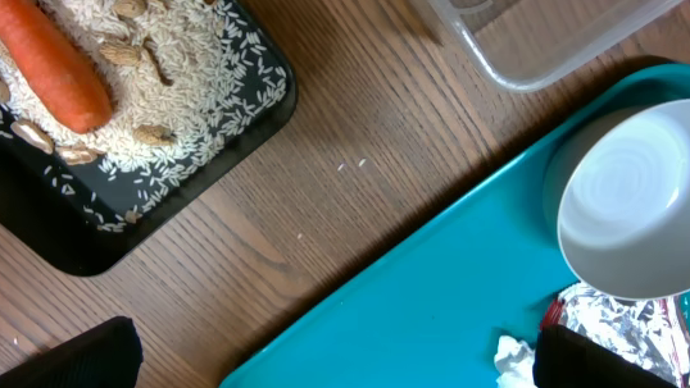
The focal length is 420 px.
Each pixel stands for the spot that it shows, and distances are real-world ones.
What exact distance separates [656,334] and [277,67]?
0.300 meters

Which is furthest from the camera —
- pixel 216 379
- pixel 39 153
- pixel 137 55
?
pixel 216 379

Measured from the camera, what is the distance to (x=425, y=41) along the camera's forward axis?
0.791 feet

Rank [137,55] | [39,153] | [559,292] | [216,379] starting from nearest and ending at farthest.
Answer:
[137,55]
[39,153]
[559,292]
[216,379]

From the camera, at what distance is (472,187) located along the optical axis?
25.8cm

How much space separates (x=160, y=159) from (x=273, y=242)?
91 millimetres

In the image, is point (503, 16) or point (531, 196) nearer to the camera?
point (503, 16)

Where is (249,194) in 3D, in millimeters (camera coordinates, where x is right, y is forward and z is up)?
(-63, 273, 0)

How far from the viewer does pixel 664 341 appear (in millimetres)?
277

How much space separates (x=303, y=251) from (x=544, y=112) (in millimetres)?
180

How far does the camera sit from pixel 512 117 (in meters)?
0.258

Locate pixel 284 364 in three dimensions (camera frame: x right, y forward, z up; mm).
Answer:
(-47, 320, -131)

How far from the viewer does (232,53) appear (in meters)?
0.237

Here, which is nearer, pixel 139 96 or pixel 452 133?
pixel 139 96

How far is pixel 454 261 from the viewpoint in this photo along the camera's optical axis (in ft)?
0.954

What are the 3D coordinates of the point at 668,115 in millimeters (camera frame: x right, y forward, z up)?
(187, 241, 45)

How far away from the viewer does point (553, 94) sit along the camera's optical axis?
0.253m

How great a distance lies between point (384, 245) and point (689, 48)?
0.218 meters

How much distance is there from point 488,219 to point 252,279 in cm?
16.9

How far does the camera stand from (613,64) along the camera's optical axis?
248mm

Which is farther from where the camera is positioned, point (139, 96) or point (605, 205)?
point (605, 205)

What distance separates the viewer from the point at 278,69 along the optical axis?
243 millimetres

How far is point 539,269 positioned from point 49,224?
0.324 metres
